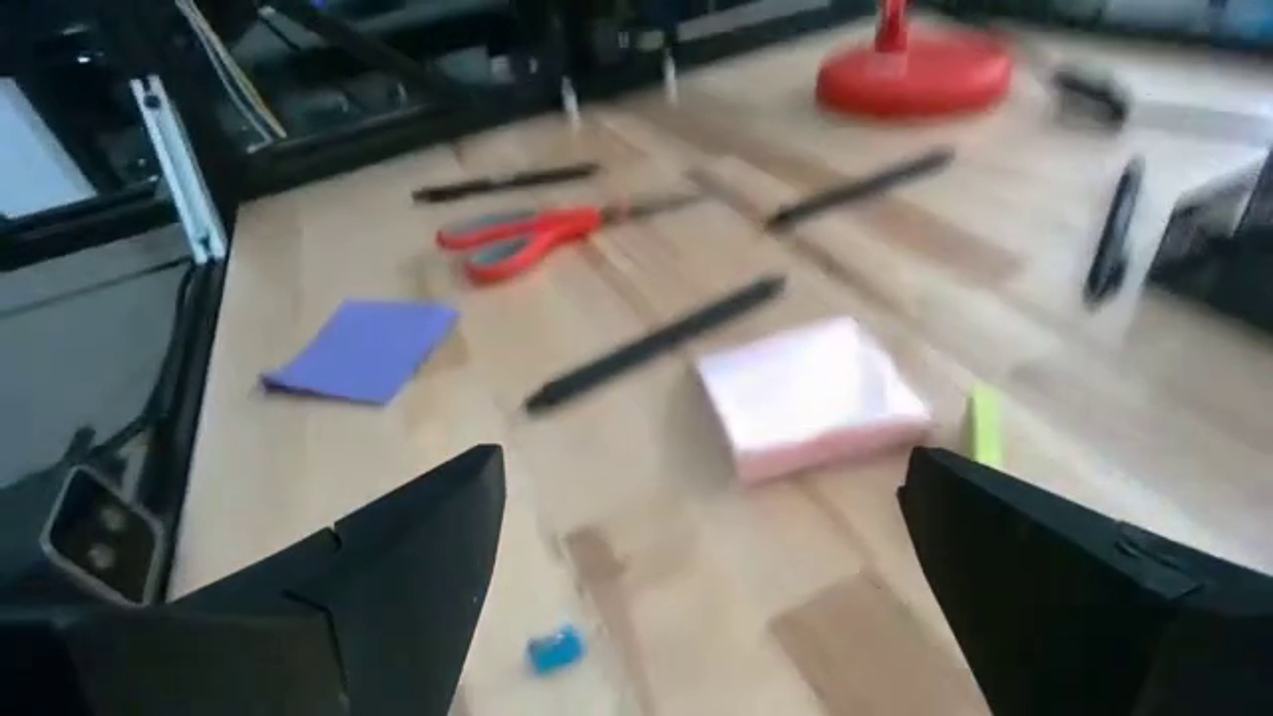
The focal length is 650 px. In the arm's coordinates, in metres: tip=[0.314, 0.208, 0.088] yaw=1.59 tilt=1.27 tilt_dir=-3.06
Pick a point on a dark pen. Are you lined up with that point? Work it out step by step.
Dark pen: pixel (1106, 271)
Spot straight below the gripper: below the image
Gap right in the image ≈ 0.187 m
Gap up in the image ≈ 0.189 m
Image right, in the arm's axes = (cos(yaw), sin(yaw)) = (cos(1.59), sin(1.59)) = (-0.019, 1.000)
Image up, in the arm's axes = (-sin(yaw), cos(yaw)) = (-1.000, -0.019)
Move = gap right × image right + gap up × image up = 0.187 × (-0.019, 1.000) + 0.189 × (-1.000, -0.019) = (-0.193, 0.183) m
Target = tip + move = (0.314, 0.208) + (-0.193, 0.183) = (0.121, 0.391) m
Length of the move = √((-0.193)² + 0.183²) = 0.266 m
Lined up (within 0.02 m)? 0.266 ≥ 0.02, so no
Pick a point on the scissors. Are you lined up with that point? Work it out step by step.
Scissors: pixel (514, 237)
Spot straight below the gripper: below the image
Gap right in the image ≈ -0.114 m
Gap up in the image ≈ 0.293 m
Image right, in the arm's axes = (cos(yaw), sin(yaw)) = (cos(1.59), sin(1.59)) = (-0.019, 1.000)
Image up, in the arm's axes = (-sin(yaw), cos(yaw)) = (-1.000, -0.019)
Move = gap right × image right + gap up × image up = -0.114 × (-0.019, 1.000) + 0.293 × (-1.000, -0.019) = (-0.291, -0.120) m
Target = tip + move = (0.314, 0.208) + (-0.291, -0.120) = (0.023, 0.088) m
Length of the move = √((-0.291)² + (-0.120)²) = 0.315 m
Lined up (within 0.02 m)? 0.315 ≥ 0.02, so no
